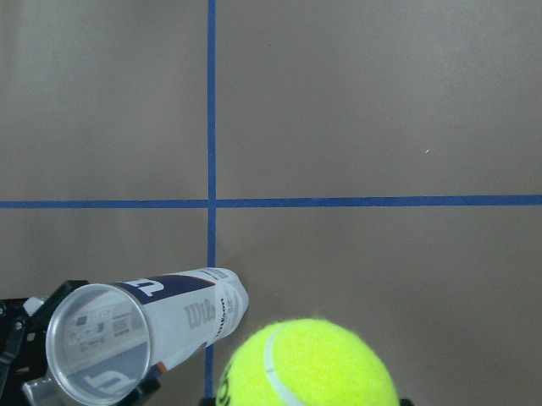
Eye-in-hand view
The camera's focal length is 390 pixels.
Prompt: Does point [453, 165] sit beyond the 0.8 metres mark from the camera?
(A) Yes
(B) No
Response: B

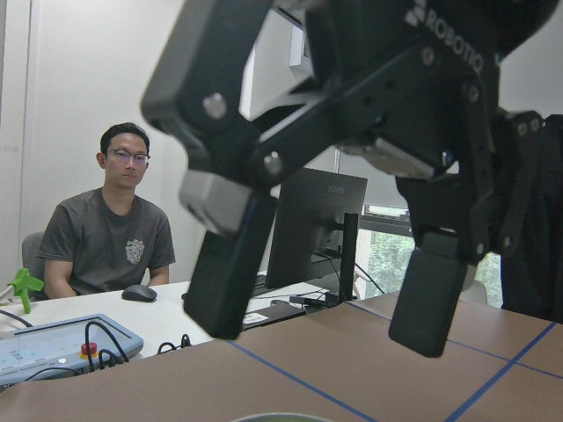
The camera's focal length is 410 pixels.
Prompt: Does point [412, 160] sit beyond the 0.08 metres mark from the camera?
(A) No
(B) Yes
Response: B

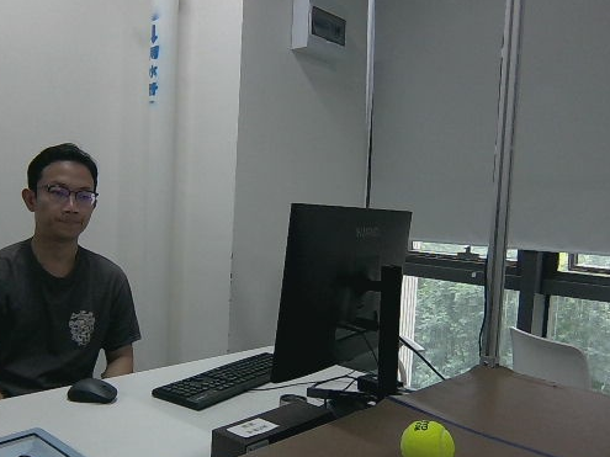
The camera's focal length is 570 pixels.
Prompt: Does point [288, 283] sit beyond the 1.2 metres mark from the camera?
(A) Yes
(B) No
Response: B

